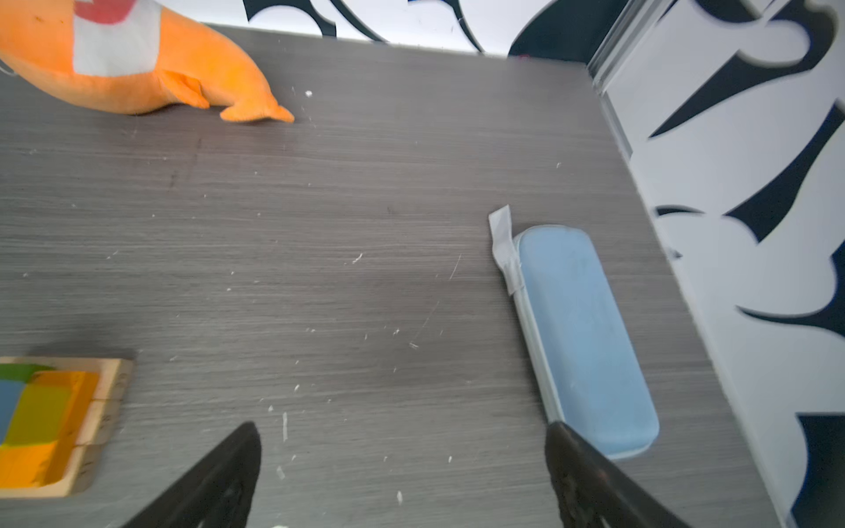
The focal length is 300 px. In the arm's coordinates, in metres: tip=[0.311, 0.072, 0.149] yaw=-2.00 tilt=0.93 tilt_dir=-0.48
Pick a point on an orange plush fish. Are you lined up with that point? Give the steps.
Orange plush fish: pixel (137, 60)
Where the gripper would land if it went straight down: (390, 428)
Error right in the picture ≈ -0.226 m
Error up in the picture ≈ 0.273 m
Picture right, in the arm's axes = (cos(yaw), sin(yaw)) = (cos(-2.00), sin(-2.00)) = (-0.416, -0.909)
Picture up, in the arm's axes = (-sin(yaw), cos(yaw)) = (0.909, -0.416)
Move = error right · picture right + error up · picture up = -0.226 · (-0.416, -0.909) + 0.273 · (0.909, -0.416) = (0.342, 0.092) m
Goal = tip + move = (0.311, 0.072) + (0.342, 0.092) = (0.653, 0.164) m
Length of the move = √(0.342² + 0.092²) = 0.354 m
Lined up (within 0.02 m)? 0.354 ≥ 0.02, so no
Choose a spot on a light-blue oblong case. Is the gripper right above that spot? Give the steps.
Light-blue oblong case: pixel (580, 333)
Where the gripper would land if it went straight down: (390, 428)
Error right in the picture ≈ 0.147 m
Error up in the picture ≈ 0.059 m
Picture right, in the arm's axes = (cos(yaw), sin(yaw)) = (cos(-2.00), sin(-2.00)) = (-0.416, -0.909)
Picture up, in the arm's axes = (-sin(yaw), cos(yaw)) = (0.909, -0.416)
Move = error right · picture right + error up · picture up = 0.147 · (-0.416, -0.909) + 0.059 · (0.909, -0.416) = (-0.008, -0.158) m
Goal = tip + move = (0.311, 0.072) + (-0.008, -0.158) = (0.303, -0.086) m
Length of the move = √((-0.008)² + (-0.158)²) = 0.158 m
Lined up (within 0.02 m)? 0.158 ≥ 0.02, so no
